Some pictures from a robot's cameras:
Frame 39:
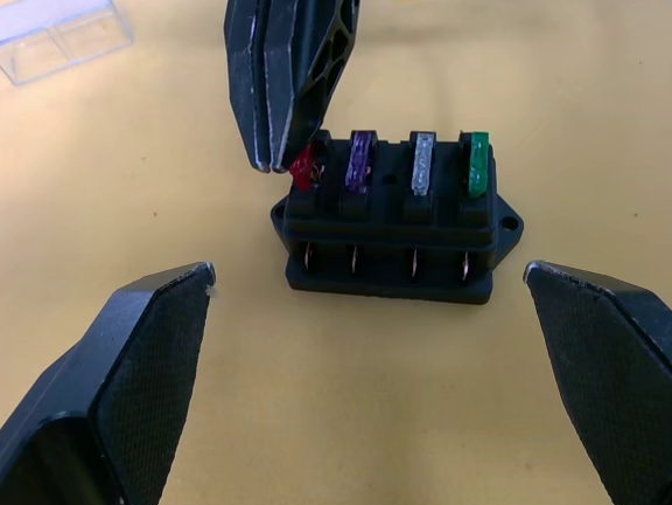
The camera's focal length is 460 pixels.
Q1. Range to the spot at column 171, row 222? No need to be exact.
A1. 17 centimeters.

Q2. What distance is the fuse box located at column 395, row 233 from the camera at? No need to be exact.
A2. 13 centimeters.

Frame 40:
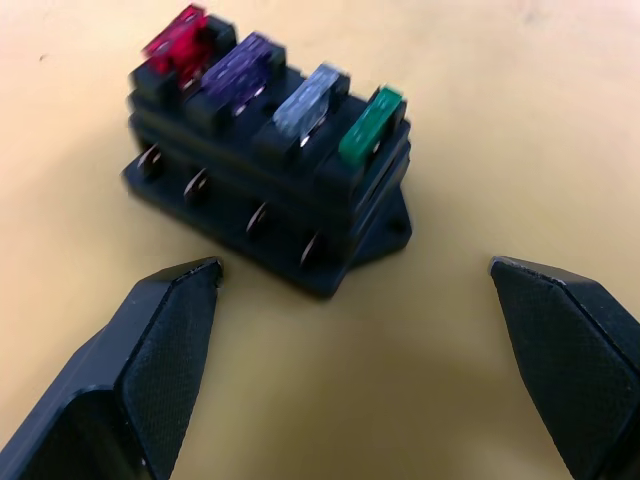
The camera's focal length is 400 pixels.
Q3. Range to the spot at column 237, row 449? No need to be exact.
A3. 8 centimeters.

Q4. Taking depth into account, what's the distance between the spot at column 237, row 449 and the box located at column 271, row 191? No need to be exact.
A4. 6 centimeters.

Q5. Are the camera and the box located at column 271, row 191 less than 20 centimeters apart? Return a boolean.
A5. True

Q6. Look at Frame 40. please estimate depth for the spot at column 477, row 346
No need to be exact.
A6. 10 centimeters.

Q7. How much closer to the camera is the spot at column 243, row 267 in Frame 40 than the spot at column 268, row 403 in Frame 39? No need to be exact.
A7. 3 centimeters.

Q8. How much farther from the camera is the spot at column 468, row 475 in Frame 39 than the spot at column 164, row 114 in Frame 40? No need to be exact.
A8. 2 centimeters.

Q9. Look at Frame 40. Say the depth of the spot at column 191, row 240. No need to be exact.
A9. 11 centimeters.

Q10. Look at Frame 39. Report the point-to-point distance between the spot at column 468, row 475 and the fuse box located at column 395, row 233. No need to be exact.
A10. 6 centimeters.

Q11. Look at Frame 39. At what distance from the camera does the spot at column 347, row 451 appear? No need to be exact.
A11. 12 centimeters.

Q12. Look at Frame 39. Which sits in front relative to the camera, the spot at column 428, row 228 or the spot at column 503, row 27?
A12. The spot at column 428, row 228.

